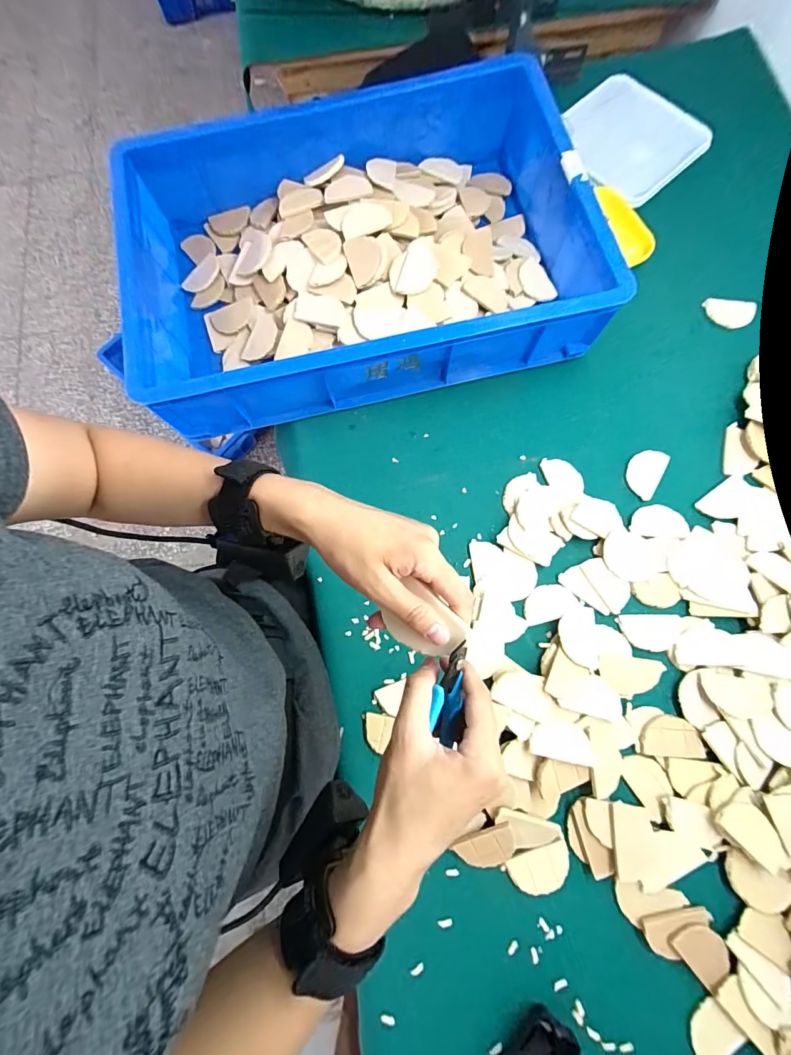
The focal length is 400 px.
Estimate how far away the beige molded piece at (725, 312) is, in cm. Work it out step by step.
Opposite edges: (701, 306), (756, 312)
Real size ≈ 8.2 cm
Apparent size = √((756 − 701)² + (312 − 306)²) = 55 px
Distance = focal length × real size ÷ apparent size = 400 × 8.2 ÷ 55 = 59.6 cm
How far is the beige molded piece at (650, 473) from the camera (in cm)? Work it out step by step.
Opposite edges: (662, 452), (638, 498)
Real size ≈ 7.1 cm
Apparent size = √((662 − 638)² + (498 − 452)²) = 52 px
Distance = focal length × real size ÷ apparent size = 400 × 7.1 ÷ 52 = 54.6 cm
